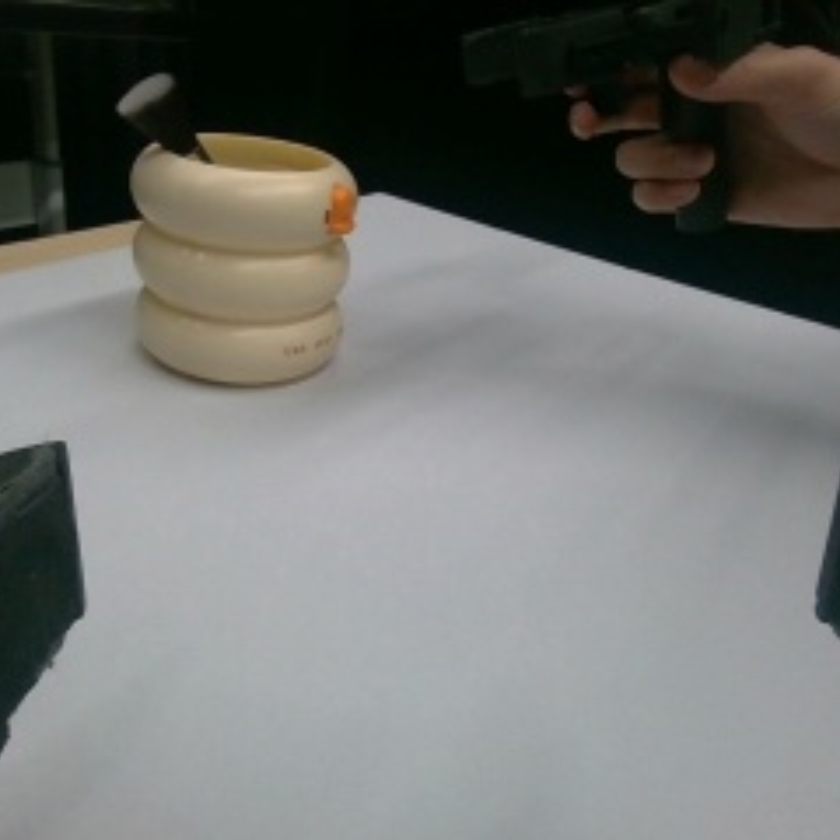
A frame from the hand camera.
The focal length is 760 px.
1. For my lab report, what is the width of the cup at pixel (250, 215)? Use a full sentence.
Edge to edge, the cup at pixel (250, 215) spans 10cm.
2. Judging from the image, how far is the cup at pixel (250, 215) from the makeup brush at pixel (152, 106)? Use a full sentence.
The real-world distance between the cup at pixel (250, 215) and the makeup brush at pixel (152, 106) is approximately 6cm.
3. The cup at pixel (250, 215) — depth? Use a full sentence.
The distance from the camera to the cup at pixel (250, 215) is 32cm.
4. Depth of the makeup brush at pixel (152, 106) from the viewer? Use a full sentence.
In camera coordinates, the makeup brush at pixel (152, 106) has a depth of 31cm.
